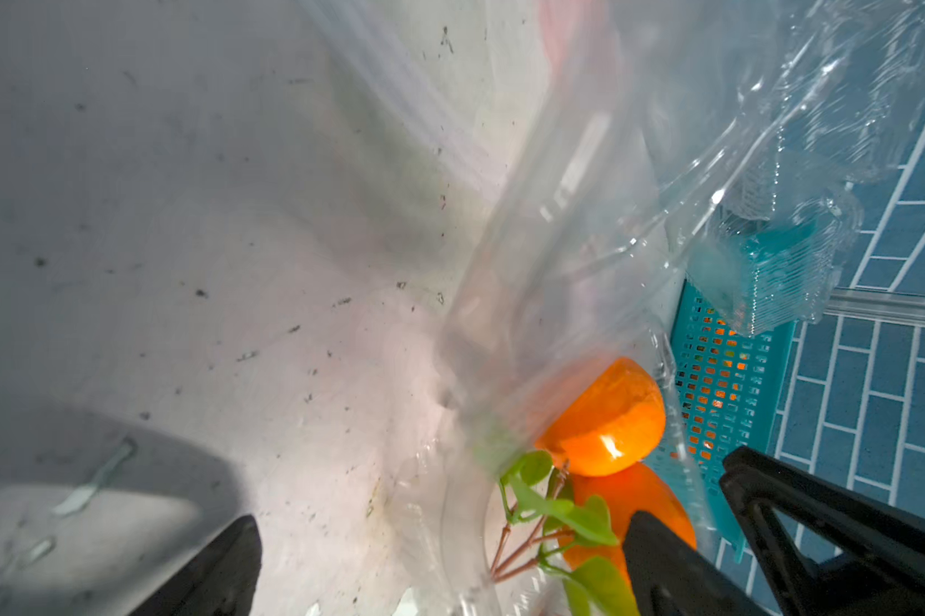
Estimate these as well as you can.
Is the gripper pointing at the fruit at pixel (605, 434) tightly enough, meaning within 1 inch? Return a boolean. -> false
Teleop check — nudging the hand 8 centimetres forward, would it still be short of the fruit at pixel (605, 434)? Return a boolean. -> false
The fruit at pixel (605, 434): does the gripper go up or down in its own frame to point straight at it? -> down
